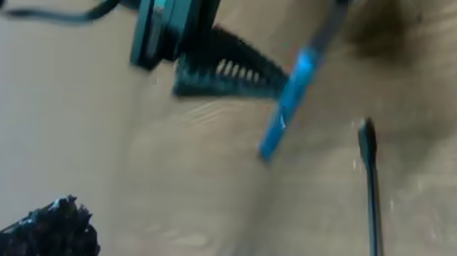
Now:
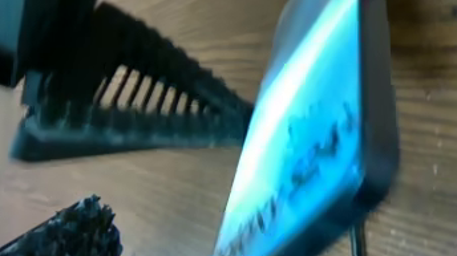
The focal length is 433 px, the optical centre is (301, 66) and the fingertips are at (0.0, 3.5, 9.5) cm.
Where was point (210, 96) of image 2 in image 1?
[266, 71]
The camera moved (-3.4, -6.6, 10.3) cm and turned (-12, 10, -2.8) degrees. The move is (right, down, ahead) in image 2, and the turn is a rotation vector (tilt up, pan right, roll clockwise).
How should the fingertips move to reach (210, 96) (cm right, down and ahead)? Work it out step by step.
Same point in image 1: (266, 71)
Lens distortion: small
With the camera's turn undone = (266, 71) rotated by (12, -10, 2.8) degrees = (188, -26)
Parallax in y = -26 - 96 = -122 px
Pixels from centre = -26 - 66 = -92 px
Depth = (focal length · move down - pixels from centre · move ahead) / parallax = (433 · (-6.6) - (-92) · 10.3) / (-122) = (-2857.8 - (-947.6)) / (-122) = -1910.2 / (-122) = 15.7 cm
Right of the camera = (x - centre x) · depth / focal length = (210 - 301) · 15.7 / 433 = -3.3 cm
Down from the camera = (y - centre y) · depth / focal length = (96 - 66) · 15.7 / 433 = 1.1 cm
From the fingertips = (right, down, depth) - fingertips = (-3.3, 1.1, 15.7) - (0.0, 3.5, 9.5) = (-3.3, -2.4, 6.2) cm
Between the fingers? no
